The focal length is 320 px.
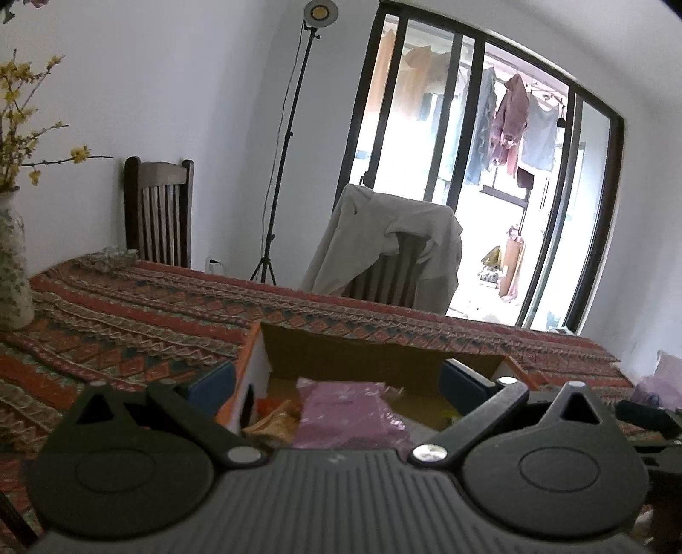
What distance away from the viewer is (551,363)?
0.540 m

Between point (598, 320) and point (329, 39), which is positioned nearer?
point (329, 39)

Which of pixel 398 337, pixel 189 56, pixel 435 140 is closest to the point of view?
pixel 398 337

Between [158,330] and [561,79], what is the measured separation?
2879 millimetres

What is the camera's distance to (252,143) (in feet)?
5.534

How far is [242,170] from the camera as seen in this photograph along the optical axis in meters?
1.717

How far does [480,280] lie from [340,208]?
307.1 cm

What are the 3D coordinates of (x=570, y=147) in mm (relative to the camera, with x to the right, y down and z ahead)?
(1791, -1053, 1811)

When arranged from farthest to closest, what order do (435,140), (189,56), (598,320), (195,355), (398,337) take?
(598,320), (435,140), (189,56), (398,337), (195,355)

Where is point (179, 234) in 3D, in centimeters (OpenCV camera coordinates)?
(-55.4, -17.4, 100.6)

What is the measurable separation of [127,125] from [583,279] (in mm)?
3115

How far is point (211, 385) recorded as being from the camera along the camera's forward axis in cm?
10.7

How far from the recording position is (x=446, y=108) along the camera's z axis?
1.803 m

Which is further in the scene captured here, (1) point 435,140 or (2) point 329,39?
(1) point 435,140

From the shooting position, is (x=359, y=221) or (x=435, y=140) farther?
(x=435, y=140)

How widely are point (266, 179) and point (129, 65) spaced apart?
1.245 m

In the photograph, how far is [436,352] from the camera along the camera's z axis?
370mm

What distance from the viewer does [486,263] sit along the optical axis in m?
3.701

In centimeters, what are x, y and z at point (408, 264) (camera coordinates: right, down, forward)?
(26.5, -7.6, 119.6)

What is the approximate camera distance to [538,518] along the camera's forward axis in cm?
3.5

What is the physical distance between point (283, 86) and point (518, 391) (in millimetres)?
1948

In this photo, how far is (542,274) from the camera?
2.161 metres

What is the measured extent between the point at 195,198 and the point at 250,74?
76.9cm
